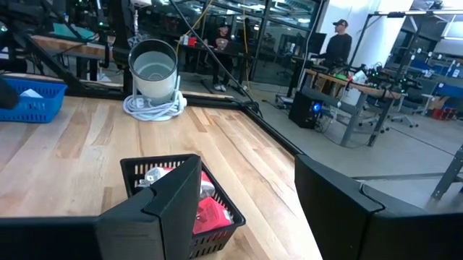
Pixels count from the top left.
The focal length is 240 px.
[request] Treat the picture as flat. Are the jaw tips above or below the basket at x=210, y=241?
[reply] The jaw tips appear above the basket at x=210, y=241 in the picture.
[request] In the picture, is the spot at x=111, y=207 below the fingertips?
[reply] Yes.
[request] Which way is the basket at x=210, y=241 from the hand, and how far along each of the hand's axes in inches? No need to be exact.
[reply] Left 1 inch, down 6 inches and forward 4 inches.
